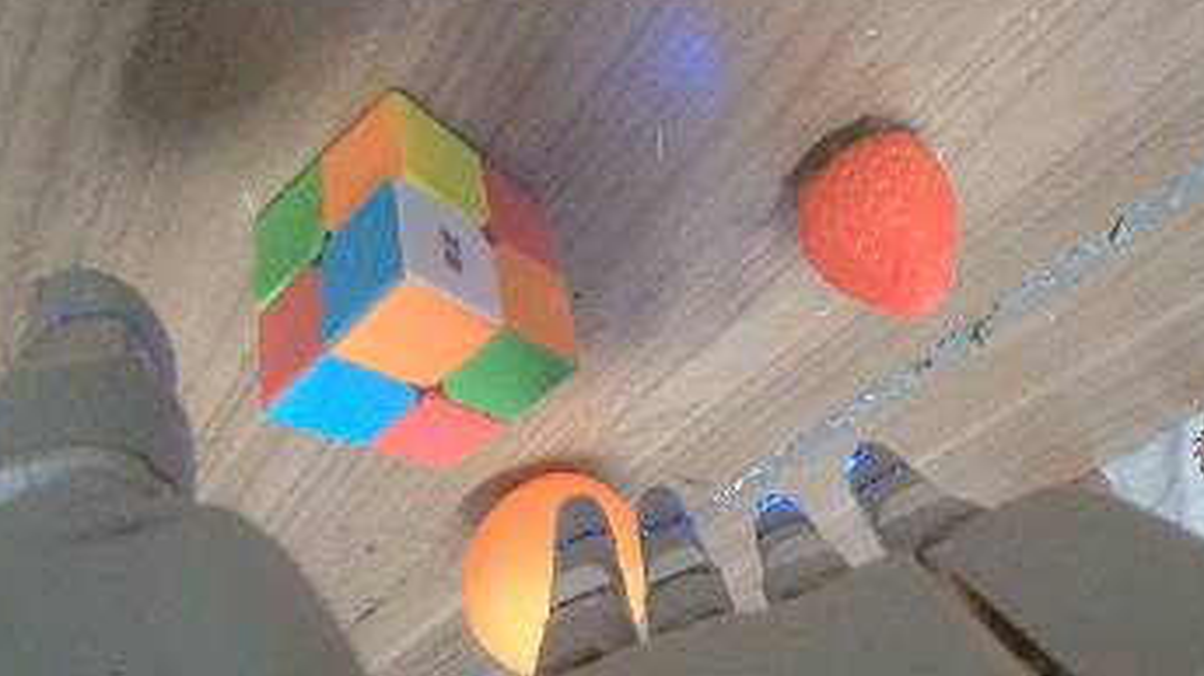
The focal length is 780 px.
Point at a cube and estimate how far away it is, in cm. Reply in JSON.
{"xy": [393, 148], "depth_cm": 15.7}
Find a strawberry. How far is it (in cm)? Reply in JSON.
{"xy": [876, 201], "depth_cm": 19.6}
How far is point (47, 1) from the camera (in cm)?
13.5
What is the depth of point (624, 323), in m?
0.25
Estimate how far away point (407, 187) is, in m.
0.15
